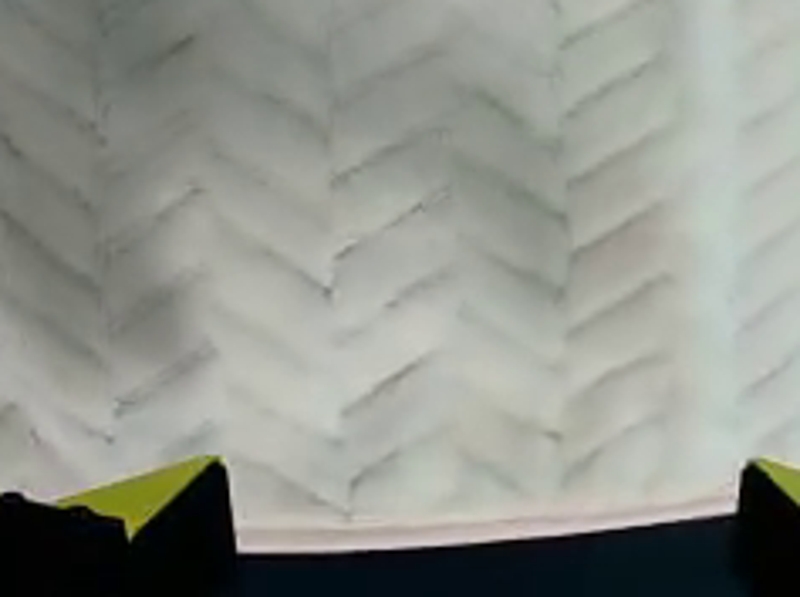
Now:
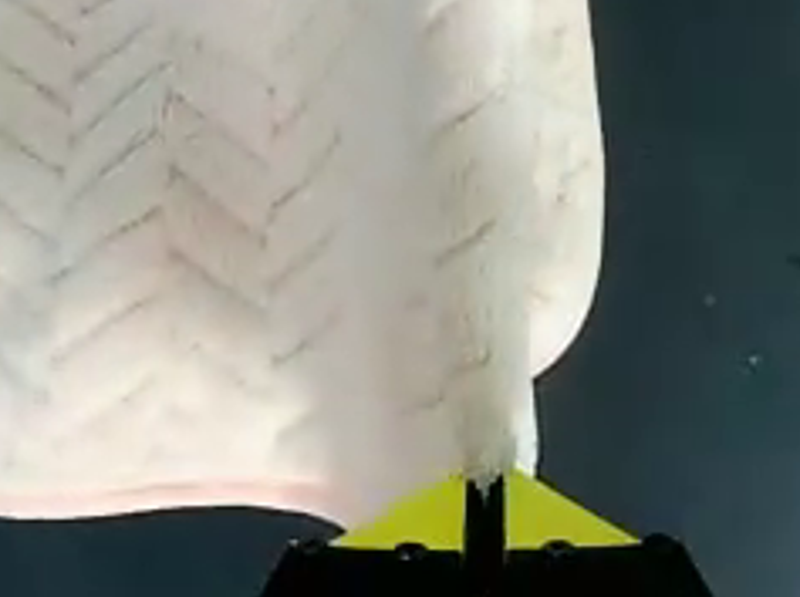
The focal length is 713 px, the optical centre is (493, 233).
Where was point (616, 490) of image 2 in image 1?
out of view
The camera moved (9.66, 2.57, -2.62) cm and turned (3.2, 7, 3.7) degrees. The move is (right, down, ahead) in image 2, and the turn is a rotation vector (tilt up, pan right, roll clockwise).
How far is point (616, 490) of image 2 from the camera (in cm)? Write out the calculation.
Match in image 1: out of view, so can't triangulate
Estimated depth ≈ 23.9 cm
